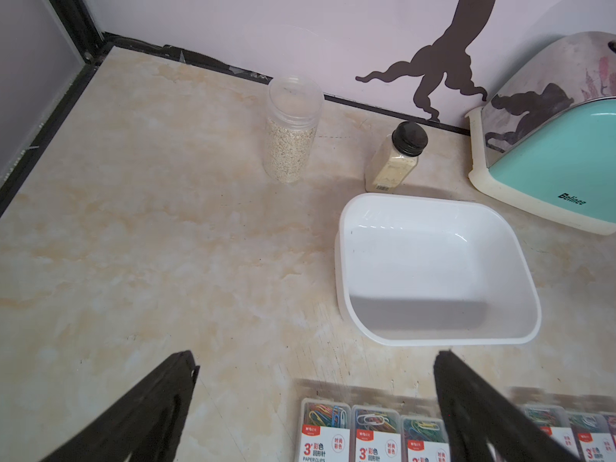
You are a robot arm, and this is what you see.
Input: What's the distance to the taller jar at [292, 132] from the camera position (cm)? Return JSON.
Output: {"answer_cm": 28.8}
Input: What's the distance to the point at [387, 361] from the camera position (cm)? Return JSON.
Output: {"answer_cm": 31.0}
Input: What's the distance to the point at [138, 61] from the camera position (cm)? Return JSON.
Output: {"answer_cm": 40.7}
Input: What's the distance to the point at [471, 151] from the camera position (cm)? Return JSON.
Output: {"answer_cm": 48.0}
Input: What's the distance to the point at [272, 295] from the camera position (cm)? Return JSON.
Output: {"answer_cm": 31.2}
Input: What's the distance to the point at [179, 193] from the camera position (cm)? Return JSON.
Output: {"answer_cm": 33.7}
